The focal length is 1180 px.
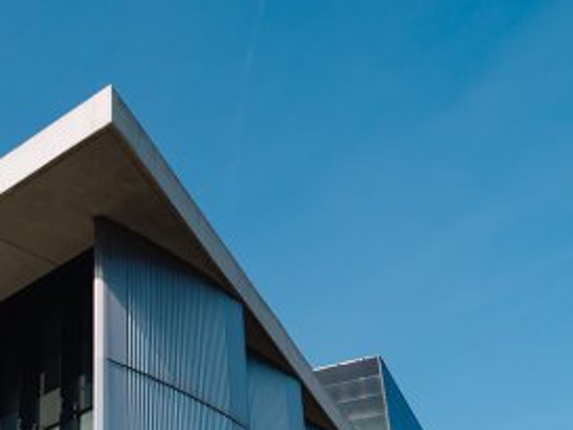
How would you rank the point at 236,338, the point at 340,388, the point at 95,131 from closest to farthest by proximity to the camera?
1. the point at 95,131
2. the point at 236,338
3. the point at 340,388

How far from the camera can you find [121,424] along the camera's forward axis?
56.5 feet

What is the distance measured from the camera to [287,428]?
22.8 metres

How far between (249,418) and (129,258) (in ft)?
12.0

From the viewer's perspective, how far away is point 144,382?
18.2 metres

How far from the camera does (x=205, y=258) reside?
66.7ft

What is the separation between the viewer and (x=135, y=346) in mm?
18424

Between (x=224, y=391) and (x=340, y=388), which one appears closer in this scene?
(x=224, y=391)

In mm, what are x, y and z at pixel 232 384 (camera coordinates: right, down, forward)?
(-927, 2907, 20297)

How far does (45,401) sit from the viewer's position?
61.3 ft

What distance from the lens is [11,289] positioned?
20.2m

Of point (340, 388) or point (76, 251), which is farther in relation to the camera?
point (340, 388)

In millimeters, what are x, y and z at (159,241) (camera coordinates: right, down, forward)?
(-2155, 452, 19913)

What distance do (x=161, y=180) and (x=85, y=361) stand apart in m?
3.10

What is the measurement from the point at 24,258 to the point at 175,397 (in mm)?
3486

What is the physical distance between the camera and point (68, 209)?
18.7 m

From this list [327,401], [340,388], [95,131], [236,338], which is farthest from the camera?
[340,388]

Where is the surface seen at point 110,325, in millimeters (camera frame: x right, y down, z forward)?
(-2706, 1704, 18141)

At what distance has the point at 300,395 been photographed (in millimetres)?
24178

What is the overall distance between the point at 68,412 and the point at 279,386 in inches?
242

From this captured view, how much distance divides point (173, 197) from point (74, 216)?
5.29 feet

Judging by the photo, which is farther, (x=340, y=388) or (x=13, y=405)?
(x=340, y=388)

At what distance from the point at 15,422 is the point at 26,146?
14.7 feet
